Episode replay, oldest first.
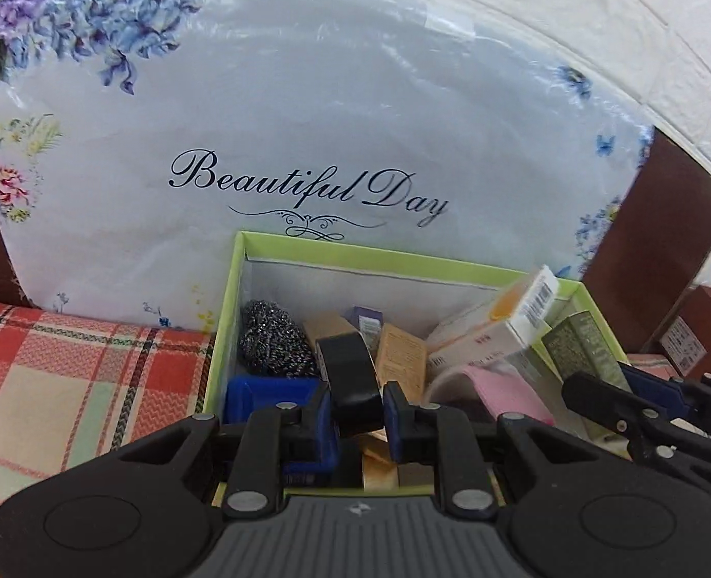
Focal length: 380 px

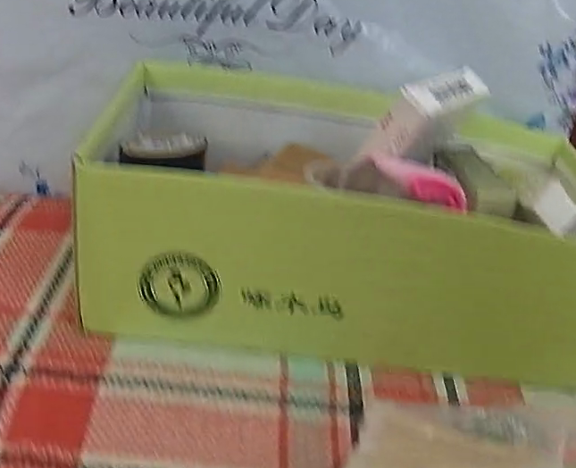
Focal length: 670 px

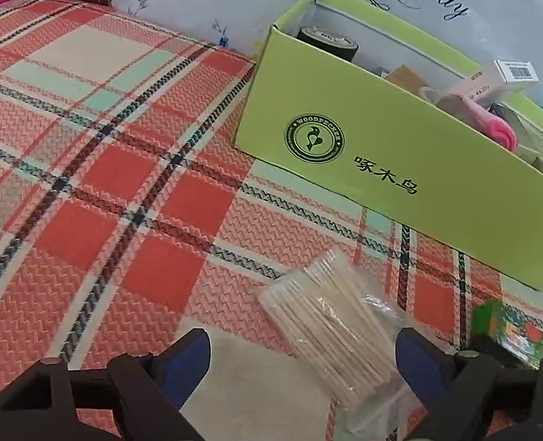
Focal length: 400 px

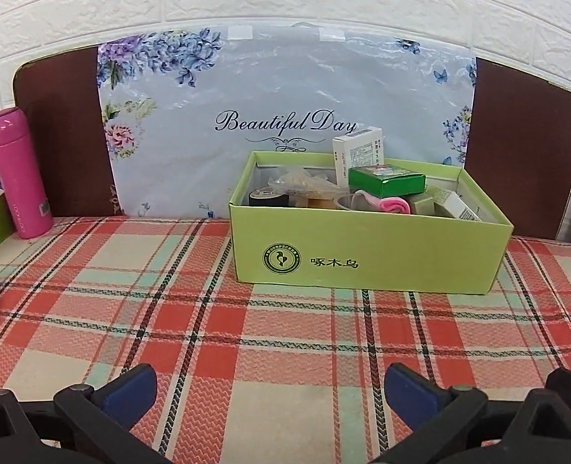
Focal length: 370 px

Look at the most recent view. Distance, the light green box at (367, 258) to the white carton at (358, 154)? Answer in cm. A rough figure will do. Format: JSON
{"answer_cm": 13}

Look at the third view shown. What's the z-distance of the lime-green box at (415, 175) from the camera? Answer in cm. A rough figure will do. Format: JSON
{"answer_cm": 23}

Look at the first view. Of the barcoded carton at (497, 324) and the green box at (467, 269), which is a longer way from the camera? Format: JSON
{"answer": "green box"}

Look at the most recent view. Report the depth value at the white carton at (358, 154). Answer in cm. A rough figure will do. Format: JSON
{"answer_cm": 41}

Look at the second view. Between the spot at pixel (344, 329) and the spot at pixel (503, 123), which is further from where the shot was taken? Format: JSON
{"answer": "spot at pixel (503, 123)"}

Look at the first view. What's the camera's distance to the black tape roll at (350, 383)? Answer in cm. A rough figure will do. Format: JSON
{"answer_cm": 14}

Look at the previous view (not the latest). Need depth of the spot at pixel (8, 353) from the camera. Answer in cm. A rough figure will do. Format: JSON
{"answer_cm": 14}

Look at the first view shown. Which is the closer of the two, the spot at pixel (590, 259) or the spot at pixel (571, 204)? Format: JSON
{"answer": "spot at pixel (571, 204)"}

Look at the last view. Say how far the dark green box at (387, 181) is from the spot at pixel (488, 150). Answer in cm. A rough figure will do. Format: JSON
{"answer_cm": 21}

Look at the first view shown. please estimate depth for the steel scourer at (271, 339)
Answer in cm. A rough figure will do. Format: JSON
{"answer_cm": 24}

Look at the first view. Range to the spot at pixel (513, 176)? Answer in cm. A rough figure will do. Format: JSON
{"answer_cm": 23}

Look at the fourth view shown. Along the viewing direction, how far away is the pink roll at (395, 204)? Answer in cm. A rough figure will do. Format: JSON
{"answer_cm": 34}

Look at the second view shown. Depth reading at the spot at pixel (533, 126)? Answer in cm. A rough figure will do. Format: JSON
{"answer_cm": 43}

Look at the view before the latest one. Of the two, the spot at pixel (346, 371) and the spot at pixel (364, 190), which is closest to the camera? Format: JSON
{"answer": "spot at pixel (346, 371)"}

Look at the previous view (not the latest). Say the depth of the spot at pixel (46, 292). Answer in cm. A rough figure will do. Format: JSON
{"answer_cm": 16}

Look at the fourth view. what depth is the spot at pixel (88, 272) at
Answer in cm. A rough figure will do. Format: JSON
{"answer_cm": 38}

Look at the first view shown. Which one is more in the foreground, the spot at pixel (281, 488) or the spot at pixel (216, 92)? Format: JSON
{"answer": "spot at pixel (281, 488)"}

